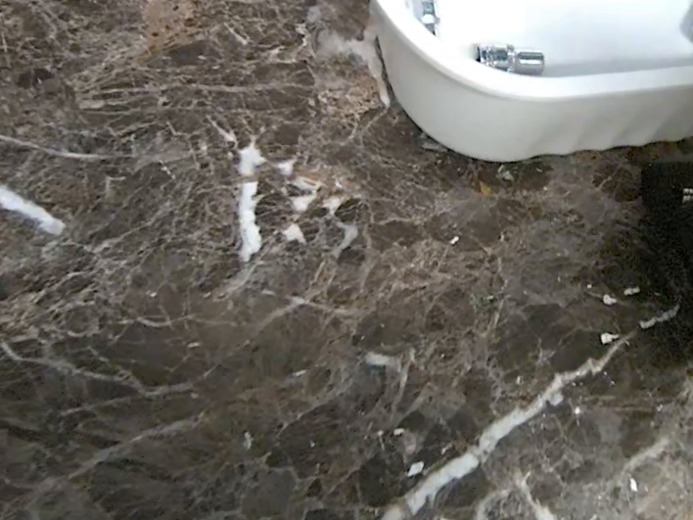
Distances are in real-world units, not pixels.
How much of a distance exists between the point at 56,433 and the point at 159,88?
0.106 m

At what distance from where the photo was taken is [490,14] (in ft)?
0.834

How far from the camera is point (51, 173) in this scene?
24.1 centimetres

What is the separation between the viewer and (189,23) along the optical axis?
25.9cm

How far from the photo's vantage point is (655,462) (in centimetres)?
19.8

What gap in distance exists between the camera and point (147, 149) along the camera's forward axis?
24.3 cm

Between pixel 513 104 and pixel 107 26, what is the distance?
0.496ft

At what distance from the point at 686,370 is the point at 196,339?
15.8 centimetres

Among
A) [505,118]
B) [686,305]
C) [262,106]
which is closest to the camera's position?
[505,118]

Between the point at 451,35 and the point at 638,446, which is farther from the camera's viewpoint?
the point at 451,35

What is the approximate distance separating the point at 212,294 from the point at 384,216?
57mm

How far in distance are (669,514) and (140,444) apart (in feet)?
0.520

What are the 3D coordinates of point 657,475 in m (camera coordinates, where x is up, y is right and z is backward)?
(-0.066, 0.100, -0.197)

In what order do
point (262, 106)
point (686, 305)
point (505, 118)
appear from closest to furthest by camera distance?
point (505, 118) < point (686, 305) < point (262, 106)

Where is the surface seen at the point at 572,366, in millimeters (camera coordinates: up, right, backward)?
(-34, 75, -211)

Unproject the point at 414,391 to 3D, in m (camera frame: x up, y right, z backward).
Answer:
(-0.038, 0.023, -0.211)

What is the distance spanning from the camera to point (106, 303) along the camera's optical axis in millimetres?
226

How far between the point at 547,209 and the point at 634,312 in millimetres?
47

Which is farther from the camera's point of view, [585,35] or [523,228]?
[585,35]

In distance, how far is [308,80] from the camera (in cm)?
25.0

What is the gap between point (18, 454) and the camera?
213mm

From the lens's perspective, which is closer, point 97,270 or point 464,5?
point 97,270

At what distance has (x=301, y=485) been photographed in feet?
0.671
